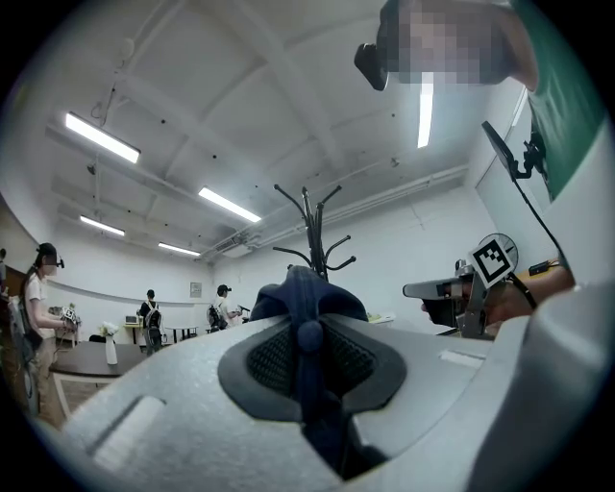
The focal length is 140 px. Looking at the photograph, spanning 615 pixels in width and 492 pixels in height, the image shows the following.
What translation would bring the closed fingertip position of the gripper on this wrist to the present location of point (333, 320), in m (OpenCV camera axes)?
(0.010, -0.002, -0.020)

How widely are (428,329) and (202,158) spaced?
17.296ft

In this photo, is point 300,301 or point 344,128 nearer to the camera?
point 300,301

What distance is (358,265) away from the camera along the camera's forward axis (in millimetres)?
3008

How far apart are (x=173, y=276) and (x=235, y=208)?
4.10 metres

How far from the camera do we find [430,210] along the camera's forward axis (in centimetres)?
256.3

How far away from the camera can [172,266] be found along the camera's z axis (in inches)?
155.77

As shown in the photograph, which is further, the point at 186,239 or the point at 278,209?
the point at 186,239

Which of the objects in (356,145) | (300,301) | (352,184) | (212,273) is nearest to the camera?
(300,301)

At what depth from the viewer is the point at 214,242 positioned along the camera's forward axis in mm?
4487

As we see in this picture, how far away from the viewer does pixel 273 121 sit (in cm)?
195.8

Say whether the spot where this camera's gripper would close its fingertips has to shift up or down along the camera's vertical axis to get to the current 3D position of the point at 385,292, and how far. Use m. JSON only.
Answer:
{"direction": "down", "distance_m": 0.913}

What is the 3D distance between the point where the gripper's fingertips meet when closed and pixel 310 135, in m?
3.03

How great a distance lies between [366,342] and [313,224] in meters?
0.56

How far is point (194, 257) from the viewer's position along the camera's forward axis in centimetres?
463.1

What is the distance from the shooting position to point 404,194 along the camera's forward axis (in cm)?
261.4

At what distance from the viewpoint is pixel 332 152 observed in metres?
2.71

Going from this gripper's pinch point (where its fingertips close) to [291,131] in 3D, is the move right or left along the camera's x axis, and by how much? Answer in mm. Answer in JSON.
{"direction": "left", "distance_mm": 285}

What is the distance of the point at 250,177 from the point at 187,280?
4.47m

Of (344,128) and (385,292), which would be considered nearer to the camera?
(344,128)

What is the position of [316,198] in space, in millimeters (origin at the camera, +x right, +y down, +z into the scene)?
(237, -1162, 3570)

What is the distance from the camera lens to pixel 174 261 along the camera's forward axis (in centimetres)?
407.1

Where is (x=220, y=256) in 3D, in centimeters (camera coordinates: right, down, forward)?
(-332.5, 45.7, 508.1)

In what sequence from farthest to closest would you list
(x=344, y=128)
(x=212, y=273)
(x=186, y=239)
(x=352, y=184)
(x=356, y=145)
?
(x=212, y=273), (x=186, y=239), (x=352, y=184), (x=356, y=145), (x=344, y=128)

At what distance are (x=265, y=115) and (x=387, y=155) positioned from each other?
8.926ft

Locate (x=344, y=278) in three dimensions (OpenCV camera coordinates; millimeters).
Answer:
(813, 744, 3069)

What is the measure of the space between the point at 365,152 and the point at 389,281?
280.1cm
